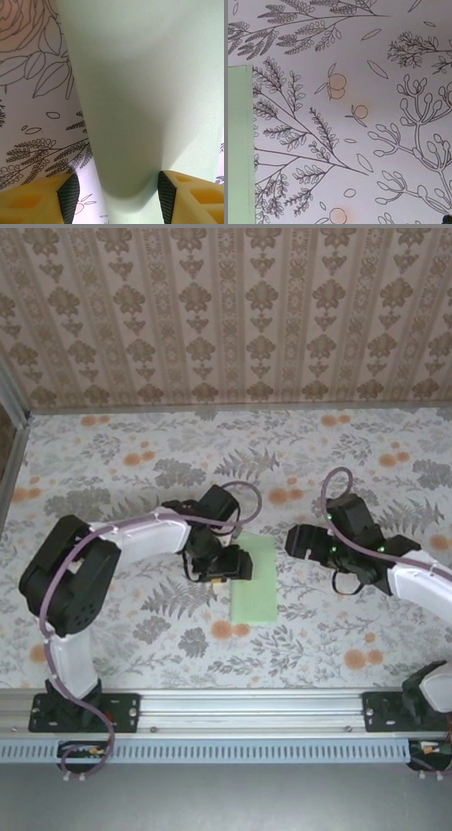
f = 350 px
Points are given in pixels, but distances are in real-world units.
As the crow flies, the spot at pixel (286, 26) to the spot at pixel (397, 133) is 9 centimeters.
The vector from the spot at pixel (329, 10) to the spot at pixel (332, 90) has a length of 4 centimeters.
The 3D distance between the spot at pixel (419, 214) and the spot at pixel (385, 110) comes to 5 centimeters.
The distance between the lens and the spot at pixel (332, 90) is 19 centimeters.
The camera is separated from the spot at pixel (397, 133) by 18 centimeters.
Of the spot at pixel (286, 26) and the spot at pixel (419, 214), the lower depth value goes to the spot at pixel (419, 214).
